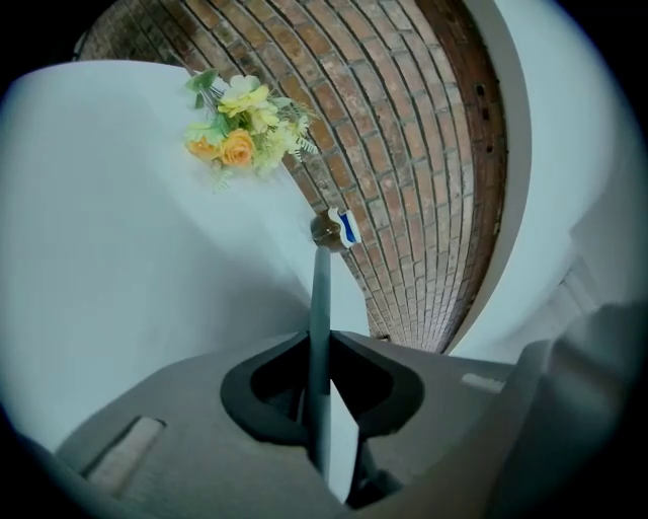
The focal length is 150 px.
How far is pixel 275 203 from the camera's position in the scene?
0.229m

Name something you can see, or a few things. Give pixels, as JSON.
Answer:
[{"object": "grey notebook", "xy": [320, 288]}]

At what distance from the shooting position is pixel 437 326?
1.132 m

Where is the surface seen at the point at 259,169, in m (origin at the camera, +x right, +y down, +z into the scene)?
(-0.084, -0.121, 0.189)

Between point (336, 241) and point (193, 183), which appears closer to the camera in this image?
point (193, 183)

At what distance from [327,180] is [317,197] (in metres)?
0.061

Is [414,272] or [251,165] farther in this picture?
[414,272]

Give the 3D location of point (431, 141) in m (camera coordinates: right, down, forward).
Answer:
(0.325, -0.335, 0.322)

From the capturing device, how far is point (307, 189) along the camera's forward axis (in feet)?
1.493

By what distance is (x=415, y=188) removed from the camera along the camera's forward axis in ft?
1.386

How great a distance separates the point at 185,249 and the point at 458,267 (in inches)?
38.60

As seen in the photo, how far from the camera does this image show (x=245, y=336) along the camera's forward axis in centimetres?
11.1

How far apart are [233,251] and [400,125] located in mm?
495

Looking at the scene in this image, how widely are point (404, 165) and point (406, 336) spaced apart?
146.7cm

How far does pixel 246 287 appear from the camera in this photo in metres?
0.131

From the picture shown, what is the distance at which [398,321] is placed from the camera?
1038 mm

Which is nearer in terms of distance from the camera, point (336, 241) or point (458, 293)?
point (336, 241)

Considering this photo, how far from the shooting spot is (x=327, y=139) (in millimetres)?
356
